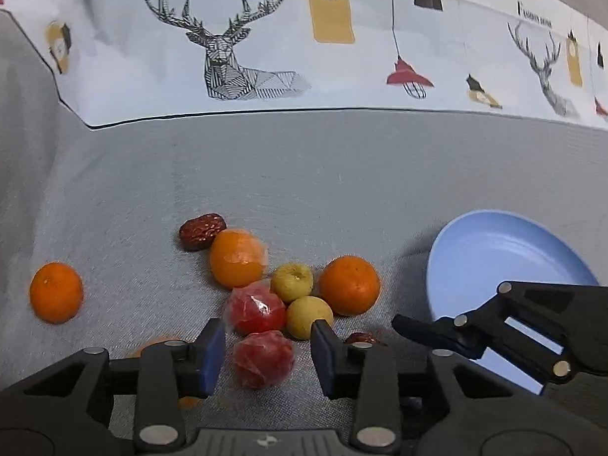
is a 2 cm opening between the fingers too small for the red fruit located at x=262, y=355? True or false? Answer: True.
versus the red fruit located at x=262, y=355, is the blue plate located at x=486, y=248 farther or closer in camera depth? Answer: farther
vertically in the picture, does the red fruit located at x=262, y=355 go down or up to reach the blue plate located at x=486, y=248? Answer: up
